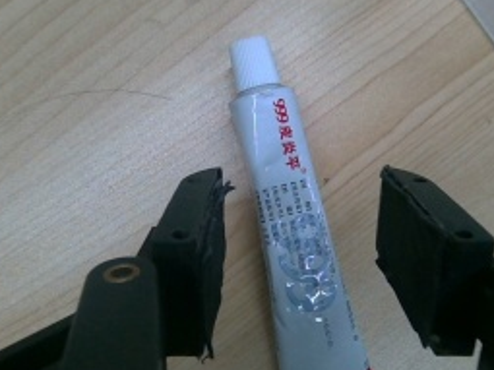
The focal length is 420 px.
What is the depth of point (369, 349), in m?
0.14
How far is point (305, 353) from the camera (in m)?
0.12
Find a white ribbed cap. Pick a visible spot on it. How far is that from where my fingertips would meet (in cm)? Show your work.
Where the fingertips would meet: pixel (295, 202), depth ≈ 11.2 cm
White ribbed cap: pixel (250, 51), depth ≈ 13.2 cm
Ahead = object depth - fingertip depth = 13.2 - 11.2 = 2.0 cm
Right of the fingertips ≈ -1.2 cm
Down from the fingertips ≈ -4.6 cm
Straight-line distance = √(ahead² + right² + down²) = √(2.0² + (-1.2)² + (-4.6)²) = 5.2 cm
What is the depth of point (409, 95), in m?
0.15
